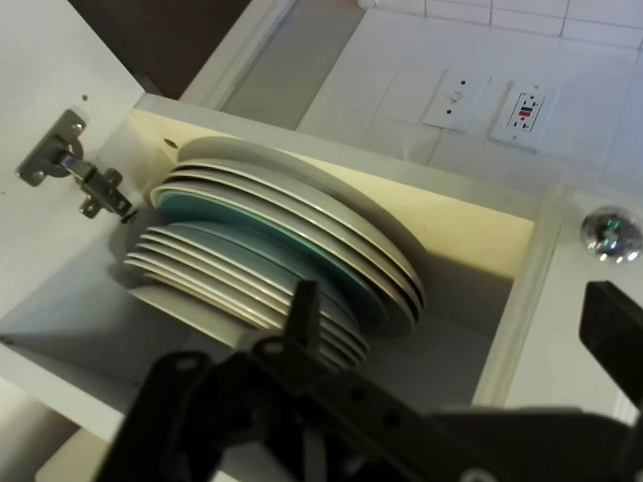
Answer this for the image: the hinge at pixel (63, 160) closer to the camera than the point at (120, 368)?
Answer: Yes
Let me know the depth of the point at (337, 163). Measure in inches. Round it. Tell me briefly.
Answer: The camera is 15 inches from the point at (337, 163).
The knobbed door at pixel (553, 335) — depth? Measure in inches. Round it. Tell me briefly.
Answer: About 11 inches.
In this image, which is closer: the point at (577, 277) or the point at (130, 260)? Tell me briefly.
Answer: Closer: the point at (577, 277)
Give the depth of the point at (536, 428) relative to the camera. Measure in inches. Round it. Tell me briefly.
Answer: I'd say 3 inches.
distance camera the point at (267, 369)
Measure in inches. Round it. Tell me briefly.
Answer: Roughly 4 inches from the viewpoint.
